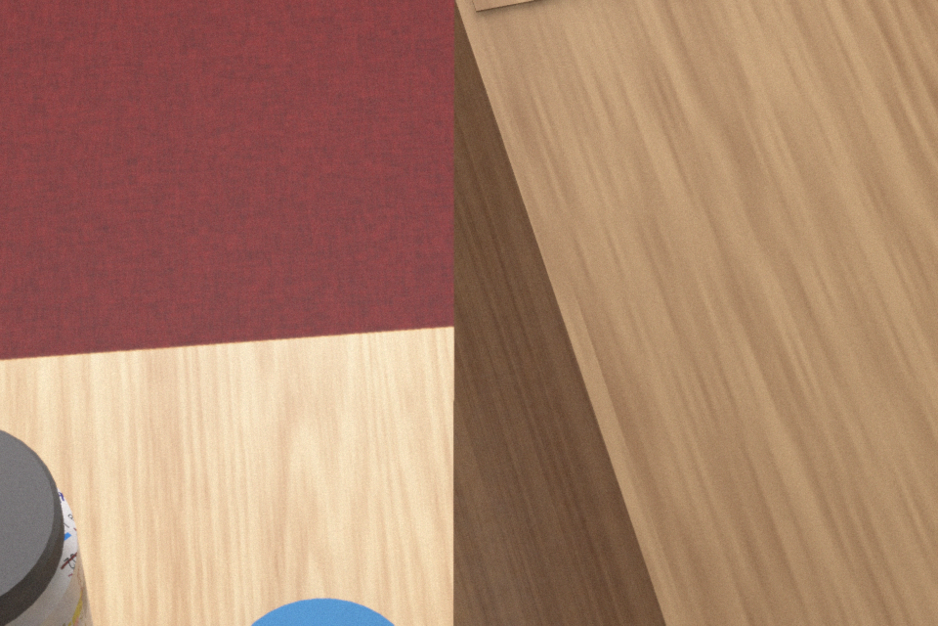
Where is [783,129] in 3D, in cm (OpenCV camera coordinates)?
(6.7, -3.9, 66.7)

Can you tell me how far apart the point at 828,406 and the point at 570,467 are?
2.56 inches

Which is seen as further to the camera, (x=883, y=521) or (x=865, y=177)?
(x=865, y=177)

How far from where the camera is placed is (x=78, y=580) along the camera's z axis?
972 mm

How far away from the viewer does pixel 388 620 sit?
1080mm

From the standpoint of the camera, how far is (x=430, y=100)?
7.344ft

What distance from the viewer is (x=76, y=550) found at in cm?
96.6

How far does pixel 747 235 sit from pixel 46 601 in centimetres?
37.0

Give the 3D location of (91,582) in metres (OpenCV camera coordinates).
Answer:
(-0.134, 0.096, 1.111)

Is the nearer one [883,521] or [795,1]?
[883,521]

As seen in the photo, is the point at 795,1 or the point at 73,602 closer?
the point at 795,1

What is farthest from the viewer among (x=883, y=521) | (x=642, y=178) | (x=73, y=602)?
(x=73, y=602)

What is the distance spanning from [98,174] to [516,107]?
1550 mm

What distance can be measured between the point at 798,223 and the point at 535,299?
2.29 inches

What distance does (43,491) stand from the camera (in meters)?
0.956

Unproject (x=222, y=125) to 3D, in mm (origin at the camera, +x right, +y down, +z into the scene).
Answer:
(-176, -133, 2223)

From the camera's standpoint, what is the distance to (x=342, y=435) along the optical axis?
1149mm

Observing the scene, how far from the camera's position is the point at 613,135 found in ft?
2.186

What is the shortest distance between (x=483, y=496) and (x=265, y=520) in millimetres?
341

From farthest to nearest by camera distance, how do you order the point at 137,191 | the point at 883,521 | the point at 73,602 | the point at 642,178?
the point at 137,191 → the point at 73,602 → the point at 642,178 → the point at 883,521

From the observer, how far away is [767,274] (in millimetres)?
644

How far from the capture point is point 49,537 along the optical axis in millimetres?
946

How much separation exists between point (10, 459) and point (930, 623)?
0.434 metres
